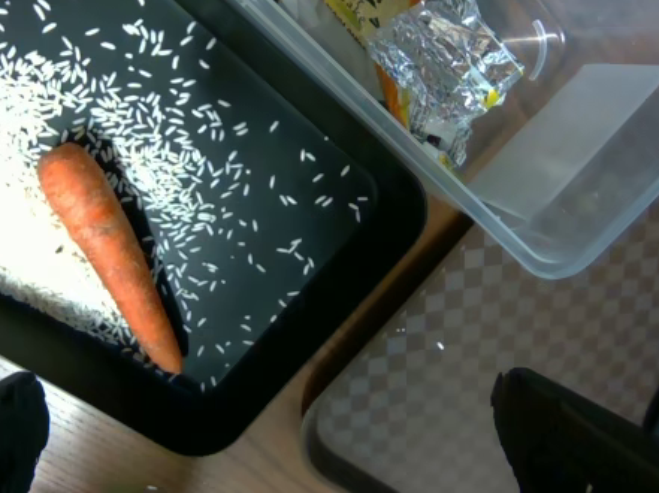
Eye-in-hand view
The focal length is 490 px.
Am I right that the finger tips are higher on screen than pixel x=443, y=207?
no

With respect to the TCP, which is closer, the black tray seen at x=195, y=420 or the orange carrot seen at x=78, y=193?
the orange carrot

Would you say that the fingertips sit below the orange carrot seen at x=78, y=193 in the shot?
yes

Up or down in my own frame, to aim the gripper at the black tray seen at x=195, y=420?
down

